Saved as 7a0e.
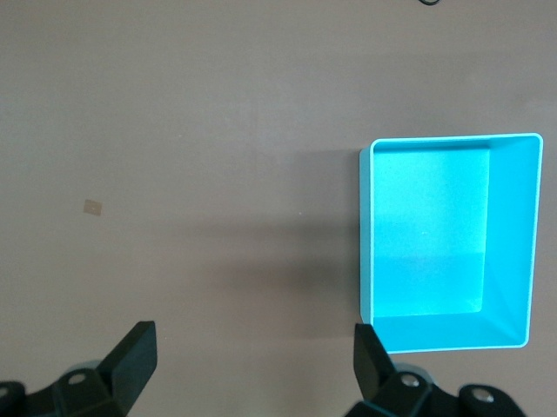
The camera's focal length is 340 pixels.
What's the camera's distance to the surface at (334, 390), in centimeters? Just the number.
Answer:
62.1
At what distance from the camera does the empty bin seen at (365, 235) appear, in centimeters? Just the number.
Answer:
53.0
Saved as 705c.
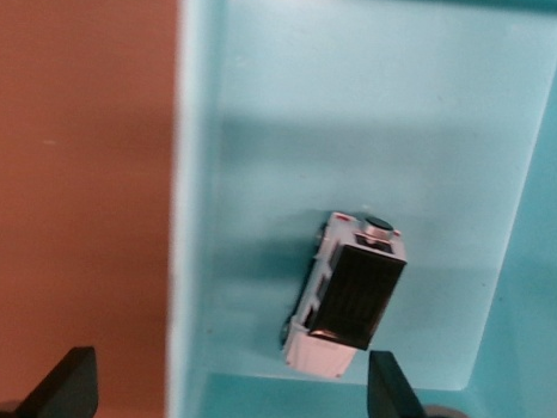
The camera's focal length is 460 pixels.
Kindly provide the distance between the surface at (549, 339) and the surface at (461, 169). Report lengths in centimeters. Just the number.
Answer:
12.2
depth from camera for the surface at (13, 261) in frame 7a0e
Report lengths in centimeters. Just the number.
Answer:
58.0
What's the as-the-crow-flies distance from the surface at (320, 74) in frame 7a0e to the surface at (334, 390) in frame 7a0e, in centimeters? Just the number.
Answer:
56.1
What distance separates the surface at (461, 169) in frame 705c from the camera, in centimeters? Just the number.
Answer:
32.6
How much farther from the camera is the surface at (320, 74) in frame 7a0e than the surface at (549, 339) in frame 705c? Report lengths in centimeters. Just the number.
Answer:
24.7
